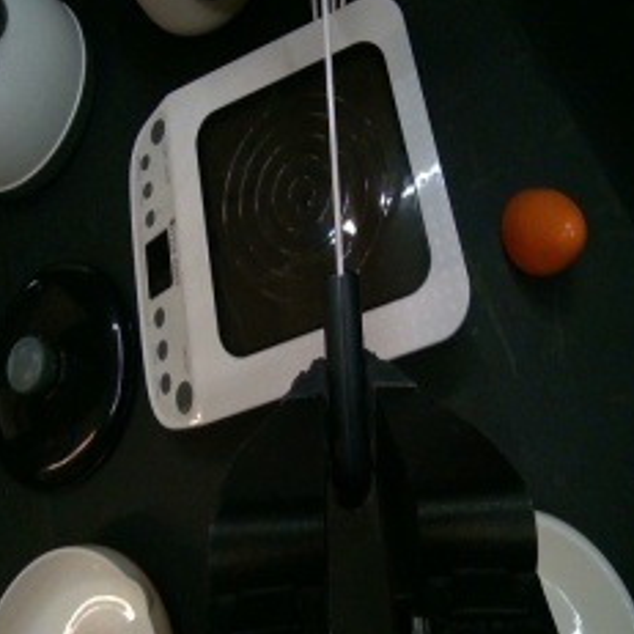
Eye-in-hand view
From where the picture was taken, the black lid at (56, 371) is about 25 cm away.
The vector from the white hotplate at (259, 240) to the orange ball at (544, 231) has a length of 14 cm.
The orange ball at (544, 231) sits 19 cm from the camera.
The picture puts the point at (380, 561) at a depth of 21 cm.
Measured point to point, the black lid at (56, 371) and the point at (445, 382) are 22 cm apart.
